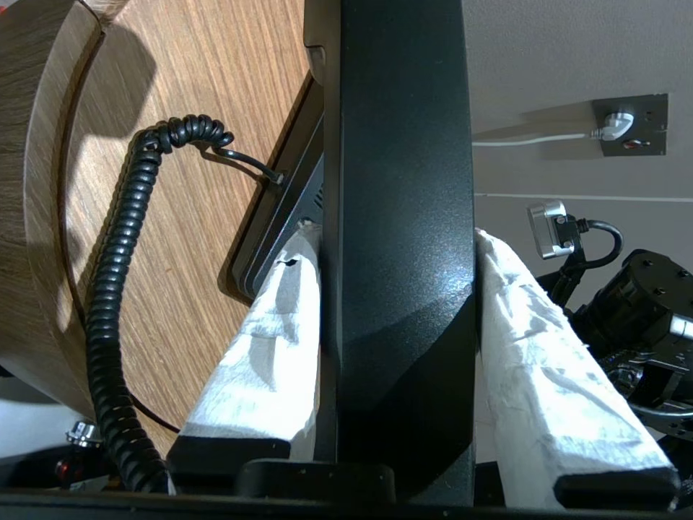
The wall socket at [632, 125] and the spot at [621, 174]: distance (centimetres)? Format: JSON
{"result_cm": 18.8}
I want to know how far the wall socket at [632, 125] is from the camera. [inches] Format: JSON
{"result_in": 27.6}
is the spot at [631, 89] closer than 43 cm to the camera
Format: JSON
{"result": false}
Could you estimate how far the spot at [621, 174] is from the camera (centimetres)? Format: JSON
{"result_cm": 86.6}
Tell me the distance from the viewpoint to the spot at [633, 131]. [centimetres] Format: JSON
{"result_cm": 71.9}
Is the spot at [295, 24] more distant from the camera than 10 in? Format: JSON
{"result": true}
